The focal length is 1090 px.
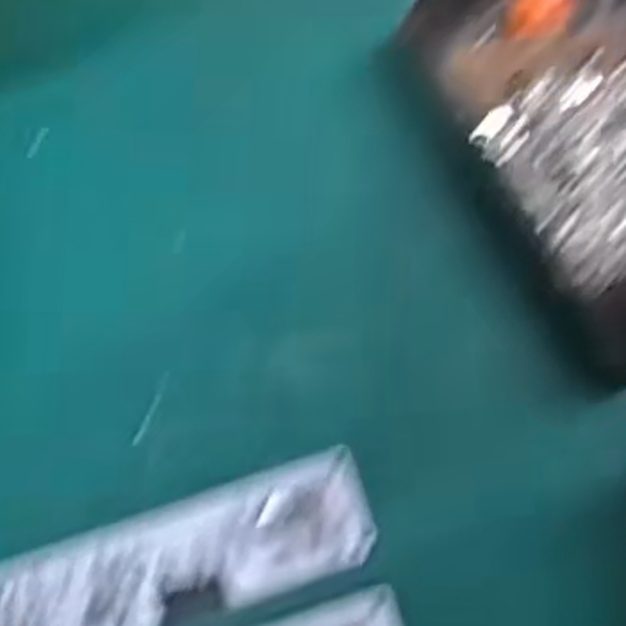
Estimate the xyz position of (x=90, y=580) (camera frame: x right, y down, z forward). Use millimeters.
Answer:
(-44, 53, 226)

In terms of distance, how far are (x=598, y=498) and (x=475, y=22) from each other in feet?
0.358

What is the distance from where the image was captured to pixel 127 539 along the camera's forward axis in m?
0.227

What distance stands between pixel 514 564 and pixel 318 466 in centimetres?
5.0

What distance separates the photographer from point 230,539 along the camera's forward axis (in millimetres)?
227

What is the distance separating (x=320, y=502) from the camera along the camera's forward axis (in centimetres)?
22.6

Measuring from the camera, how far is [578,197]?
237 mm

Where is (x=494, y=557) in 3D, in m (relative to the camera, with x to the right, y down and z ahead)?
(0.040, 0.054, 0.239)

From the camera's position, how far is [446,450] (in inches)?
9.37

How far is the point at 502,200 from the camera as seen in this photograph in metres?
0.232

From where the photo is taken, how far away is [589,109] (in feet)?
0.788

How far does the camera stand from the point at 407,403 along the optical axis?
0.782 feet

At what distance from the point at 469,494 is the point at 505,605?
0.026 metres

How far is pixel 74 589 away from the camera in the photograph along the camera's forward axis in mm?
226

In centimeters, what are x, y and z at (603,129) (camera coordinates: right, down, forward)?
(6.5, -4.1, 23.8)

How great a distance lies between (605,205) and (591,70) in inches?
1.26

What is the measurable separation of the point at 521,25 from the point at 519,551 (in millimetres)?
117

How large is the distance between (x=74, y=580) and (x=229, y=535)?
3.2 cm
